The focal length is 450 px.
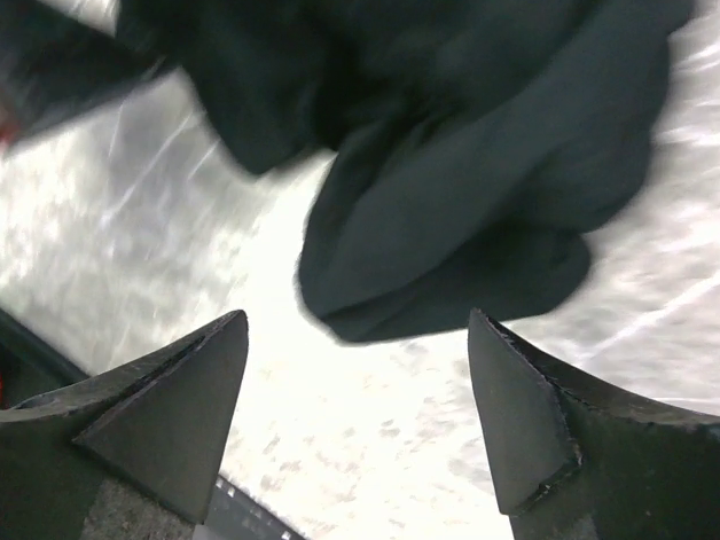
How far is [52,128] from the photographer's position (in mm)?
203

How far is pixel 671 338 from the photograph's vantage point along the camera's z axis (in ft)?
0.80

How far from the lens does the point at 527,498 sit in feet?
0.29

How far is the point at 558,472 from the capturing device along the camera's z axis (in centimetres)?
7.5

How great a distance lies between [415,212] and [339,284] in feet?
0.19

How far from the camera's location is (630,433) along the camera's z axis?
0.05m

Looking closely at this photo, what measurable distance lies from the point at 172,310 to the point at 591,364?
0.949 ft

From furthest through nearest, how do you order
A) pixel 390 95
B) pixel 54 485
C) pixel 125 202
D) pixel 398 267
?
pixel 125 202 > pixel 390 95 > pixel 398 267 > pixel 54 485

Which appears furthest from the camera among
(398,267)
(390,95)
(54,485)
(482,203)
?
(390,95)

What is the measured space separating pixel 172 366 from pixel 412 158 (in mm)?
133

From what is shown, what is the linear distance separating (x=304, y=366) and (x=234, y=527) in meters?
0.14

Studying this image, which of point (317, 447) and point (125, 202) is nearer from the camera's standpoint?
point (317, 447)

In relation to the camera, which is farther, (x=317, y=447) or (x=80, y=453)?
(x=317, y=447)

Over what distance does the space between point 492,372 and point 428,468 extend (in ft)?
0.68

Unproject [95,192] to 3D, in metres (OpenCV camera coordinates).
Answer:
(-0.205, -0.061, 0.352)

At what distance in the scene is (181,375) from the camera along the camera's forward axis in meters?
0.10

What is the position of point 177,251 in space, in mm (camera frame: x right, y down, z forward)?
(-135, -14, 335)

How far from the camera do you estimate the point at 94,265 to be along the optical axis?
0.36 m

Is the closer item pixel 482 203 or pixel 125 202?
pixel 482 203

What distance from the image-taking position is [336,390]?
0.31 meters

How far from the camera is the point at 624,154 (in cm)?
17.1

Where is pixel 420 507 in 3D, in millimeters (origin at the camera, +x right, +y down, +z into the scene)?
(40, 159, 300)

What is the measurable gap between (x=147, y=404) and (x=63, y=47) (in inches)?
7.66
